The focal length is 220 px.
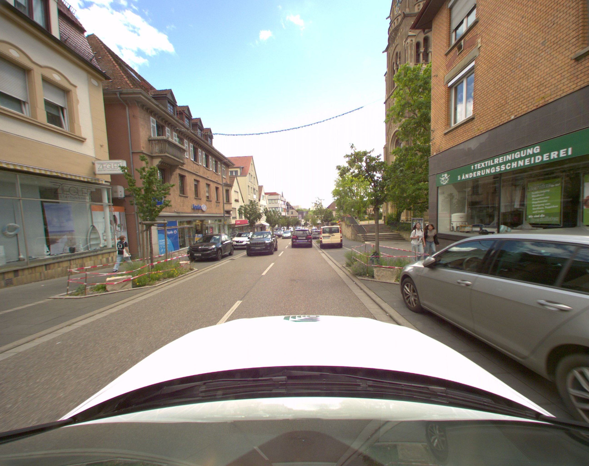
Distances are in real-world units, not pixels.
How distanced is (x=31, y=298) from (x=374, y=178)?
10478mm

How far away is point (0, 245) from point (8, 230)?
1.64 feet

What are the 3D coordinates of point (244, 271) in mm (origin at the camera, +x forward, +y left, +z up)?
(8760, 2166, -1572)

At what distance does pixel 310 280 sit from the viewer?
22.8ft

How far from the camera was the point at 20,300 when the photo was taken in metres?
5.59

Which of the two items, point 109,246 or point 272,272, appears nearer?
point 272,272

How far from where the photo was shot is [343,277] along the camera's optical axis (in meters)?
7.24

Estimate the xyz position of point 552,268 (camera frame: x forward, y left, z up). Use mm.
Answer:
(1883, -2167, -306)

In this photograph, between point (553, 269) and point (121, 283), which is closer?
point (553, 269)

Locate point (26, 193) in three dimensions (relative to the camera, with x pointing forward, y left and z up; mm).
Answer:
(7920, 9781, 1349)

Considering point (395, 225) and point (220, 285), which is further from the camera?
point (395, 225)

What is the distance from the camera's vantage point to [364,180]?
800 cm

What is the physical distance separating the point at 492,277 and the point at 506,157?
660 cm

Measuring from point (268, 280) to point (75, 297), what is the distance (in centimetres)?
505

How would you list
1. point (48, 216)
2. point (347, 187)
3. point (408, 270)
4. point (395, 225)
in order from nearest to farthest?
point (408, 270) < point (48, 216) < point (395, 225) < point (347, 187)

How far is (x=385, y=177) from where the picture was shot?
7.62m

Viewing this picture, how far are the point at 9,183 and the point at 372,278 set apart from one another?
41.0ft

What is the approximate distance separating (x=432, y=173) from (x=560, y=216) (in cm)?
464

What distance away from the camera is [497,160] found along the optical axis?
6.97m

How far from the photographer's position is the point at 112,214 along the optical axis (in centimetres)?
1088

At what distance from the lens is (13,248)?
25.0 ft

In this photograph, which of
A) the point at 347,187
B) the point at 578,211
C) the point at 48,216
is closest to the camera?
the point at 578,211

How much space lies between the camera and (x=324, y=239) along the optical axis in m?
18.0
